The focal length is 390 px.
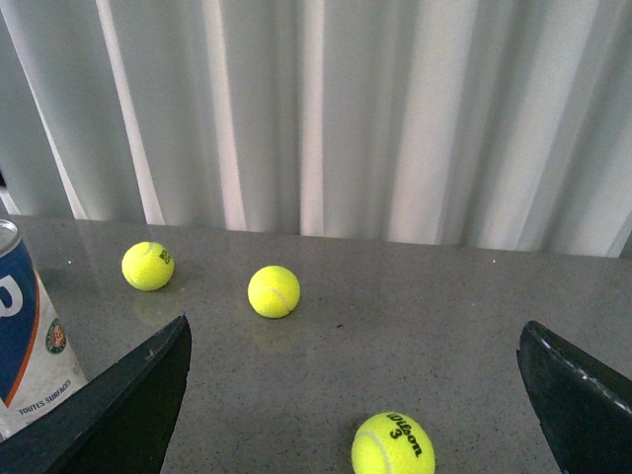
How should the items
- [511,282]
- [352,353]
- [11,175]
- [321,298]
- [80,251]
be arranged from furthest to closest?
[11,175] → [80,251] → [511,282] → [321,298] → [352,353]

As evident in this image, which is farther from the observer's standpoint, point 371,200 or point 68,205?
point 68,205

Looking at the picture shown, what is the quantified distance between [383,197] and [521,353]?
1.988ft

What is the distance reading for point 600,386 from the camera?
0.243ft

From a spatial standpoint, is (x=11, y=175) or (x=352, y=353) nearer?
(x=352, y=353)

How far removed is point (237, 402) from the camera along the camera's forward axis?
0.407 metres

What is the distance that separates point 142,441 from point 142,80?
631 millimetres

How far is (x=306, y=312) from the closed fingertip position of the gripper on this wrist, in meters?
0.435

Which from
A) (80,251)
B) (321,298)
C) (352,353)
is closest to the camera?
(352,353)

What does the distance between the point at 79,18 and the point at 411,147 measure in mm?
534

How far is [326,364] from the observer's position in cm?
45.1

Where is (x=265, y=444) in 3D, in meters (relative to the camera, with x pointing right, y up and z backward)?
(-0.048, -0.191, -0.368)

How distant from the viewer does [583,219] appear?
0.673 metres

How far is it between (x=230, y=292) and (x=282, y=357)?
14.7cm

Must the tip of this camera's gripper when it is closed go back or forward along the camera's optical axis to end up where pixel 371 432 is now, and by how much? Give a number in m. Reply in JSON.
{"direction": "forward", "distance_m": 0.216}

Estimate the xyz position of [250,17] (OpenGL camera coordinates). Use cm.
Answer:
(-9.3, 31.6, -54.9)

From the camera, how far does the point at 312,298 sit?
21.84 inches

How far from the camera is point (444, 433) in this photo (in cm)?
38.1

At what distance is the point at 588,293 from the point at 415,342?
0.994 ft

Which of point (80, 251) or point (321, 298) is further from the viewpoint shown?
point (80, 251)

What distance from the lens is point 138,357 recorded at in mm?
80

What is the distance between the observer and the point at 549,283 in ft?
1.970

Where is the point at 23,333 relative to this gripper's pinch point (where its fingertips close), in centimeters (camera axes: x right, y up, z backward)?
(-20.4, -3.9, -16.0)

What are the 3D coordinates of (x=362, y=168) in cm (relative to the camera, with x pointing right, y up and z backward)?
(7.8, 12.3, -65.8)

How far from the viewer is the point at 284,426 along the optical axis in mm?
385

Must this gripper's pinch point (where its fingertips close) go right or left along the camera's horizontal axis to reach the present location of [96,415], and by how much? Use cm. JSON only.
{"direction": "left", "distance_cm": 4.5}

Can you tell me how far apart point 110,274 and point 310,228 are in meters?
0.333
